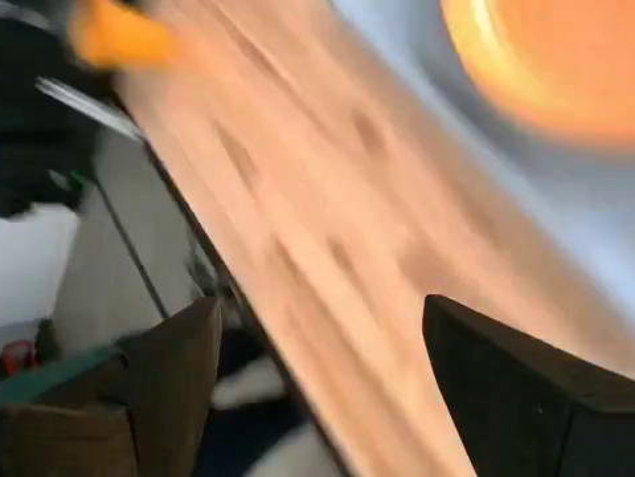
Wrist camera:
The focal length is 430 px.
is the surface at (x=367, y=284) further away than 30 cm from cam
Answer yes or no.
Yes
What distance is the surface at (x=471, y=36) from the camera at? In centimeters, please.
30.4 cm
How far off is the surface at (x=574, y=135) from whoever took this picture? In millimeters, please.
275 mm
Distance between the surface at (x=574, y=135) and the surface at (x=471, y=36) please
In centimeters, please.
9.7 cm
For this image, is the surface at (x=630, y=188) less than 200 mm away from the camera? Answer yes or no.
No
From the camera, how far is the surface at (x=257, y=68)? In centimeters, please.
47.2 cm
